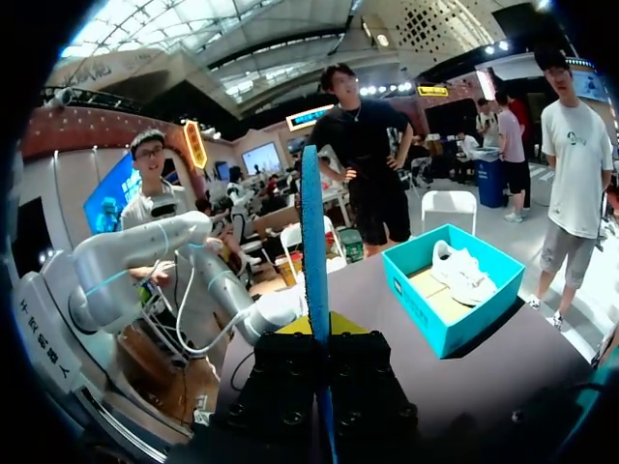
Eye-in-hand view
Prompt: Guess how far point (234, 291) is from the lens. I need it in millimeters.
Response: approx. 520 mm

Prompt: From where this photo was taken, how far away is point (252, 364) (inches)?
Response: approx. 21.2 in

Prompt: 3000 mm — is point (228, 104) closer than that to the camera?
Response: no

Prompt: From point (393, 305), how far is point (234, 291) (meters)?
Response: approx. 0.488 m

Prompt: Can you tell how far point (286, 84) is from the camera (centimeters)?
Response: approx. 495.1 cm

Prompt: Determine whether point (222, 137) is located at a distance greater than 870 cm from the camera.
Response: no

